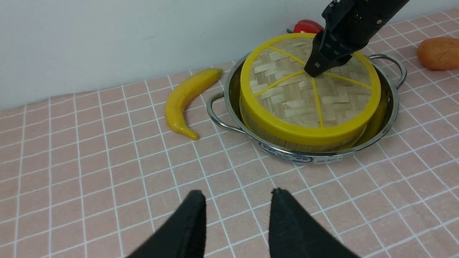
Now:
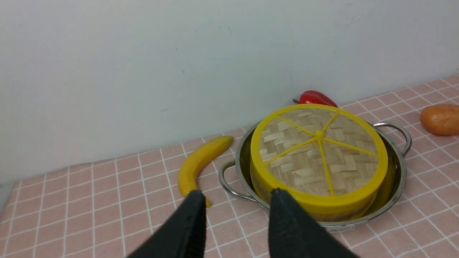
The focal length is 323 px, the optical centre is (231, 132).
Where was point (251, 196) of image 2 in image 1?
[240, 128]
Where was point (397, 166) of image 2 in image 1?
[390, 99]
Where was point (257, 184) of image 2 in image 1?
[246, 116]
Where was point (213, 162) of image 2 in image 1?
[201, 95]
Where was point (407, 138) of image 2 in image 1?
[403, 71]
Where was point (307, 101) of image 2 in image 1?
[301, 31]
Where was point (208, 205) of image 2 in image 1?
[195, 138]
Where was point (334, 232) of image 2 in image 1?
[321, 163]
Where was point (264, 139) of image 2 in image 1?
[255, 69]
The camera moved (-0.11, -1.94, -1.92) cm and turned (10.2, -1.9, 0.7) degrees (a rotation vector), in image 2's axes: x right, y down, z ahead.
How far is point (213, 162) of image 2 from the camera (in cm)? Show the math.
Same point in image 1: (201, 95)
Lens distortion: small
Without the rotation = (201, 95) rotated by (-10.2, 1.9, -0.7) degrees = (212, 153)
Shift in y = 153 - 162 = -9 px, too small to triangulate
Depth by eye ≈ 65.3 cm
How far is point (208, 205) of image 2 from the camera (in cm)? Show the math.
Same point in image 1: (195, 138)
Lens distortion: small
Without the rotation = (195, 138) rotated by (-10.2, 1.9, -0.7) degrees = (206, 197)
Shift in y = 197 - 205 = -8 px, too small to triangulate
Depth by eye ≈ 57.5 cm
